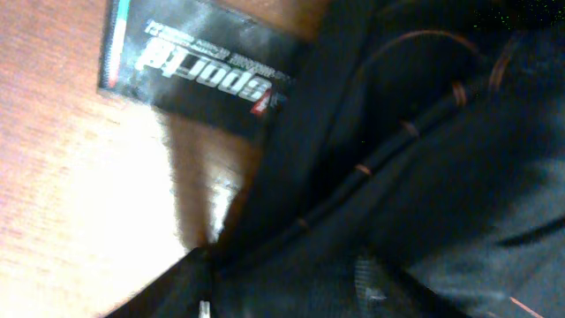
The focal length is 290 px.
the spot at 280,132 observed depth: 0.080 m
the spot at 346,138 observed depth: 0.082 m
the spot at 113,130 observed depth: 0.078 m
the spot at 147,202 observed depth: 0.087 m
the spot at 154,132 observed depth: 0.079 m
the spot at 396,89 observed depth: 0.079 m
